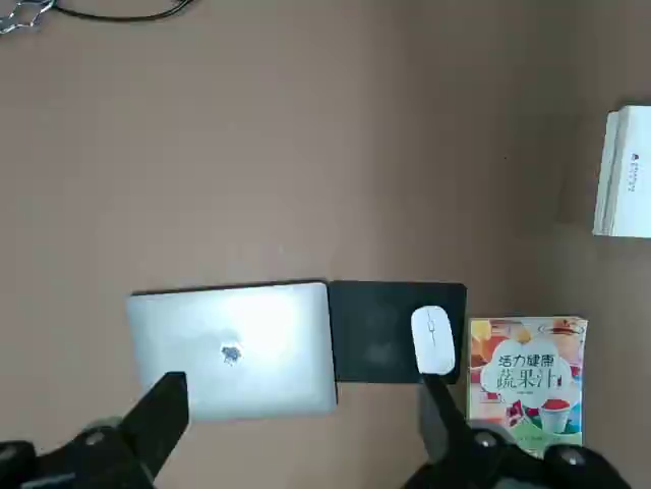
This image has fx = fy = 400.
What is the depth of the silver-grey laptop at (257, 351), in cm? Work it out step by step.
Actual span ≈ 29.9 cm
Endpoints: (137, 360), (330, 346)
Span in the image = √((330 − 137)² + (360 − 346)²) = 194 px
Distance from the camera = focal length × actual span / span in the image = 400 × 29.9 / 194 = 61.6 cm
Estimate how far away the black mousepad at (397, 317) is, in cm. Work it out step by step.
Actual span ≈ 16.0 cm
Endpoints: (397, 282), (397, 382)
Span in the image = 382 − 282 = 100 px
Distance from the camera = focal length × actual span / span in the image = 400 × 16.0 / 100 = 64.0 cm
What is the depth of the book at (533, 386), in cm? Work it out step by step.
Actual span ≈ 17.2 cm
Endpoints: (468, 385), (581, 387)
Span in the image = √((581 − 468)² + (387 − 385)²) = 113 px
Distance from the camera = focal length × actual span / span in the image = 400 × 17.2 / 113 = 60.9 cm
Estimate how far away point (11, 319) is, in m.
0.608
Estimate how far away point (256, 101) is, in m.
0.554
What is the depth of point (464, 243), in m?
0.584
